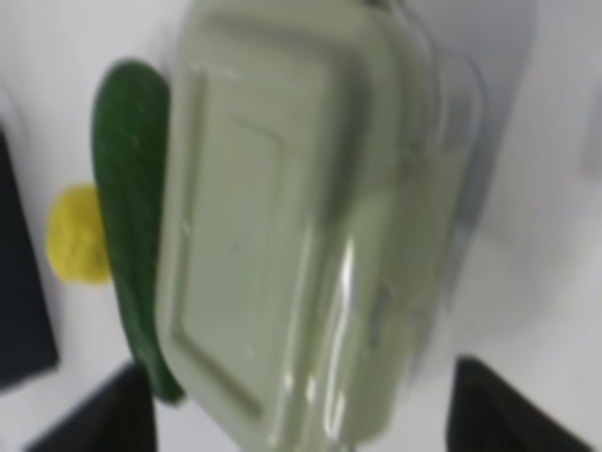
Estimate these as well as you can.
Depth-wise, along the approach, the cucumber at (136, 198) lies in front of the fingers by 17 centimeters.
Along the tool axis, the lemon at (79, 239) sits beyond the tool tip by 22 centimeters.
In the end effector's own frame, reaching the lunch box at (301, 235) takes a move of 0 centimeters to the right, 2 centimeters up and 4 centimeters forward.
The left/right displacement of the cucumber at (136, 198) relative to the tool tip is 7 centimeters to the left.
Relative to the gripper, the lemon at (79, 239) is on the left.
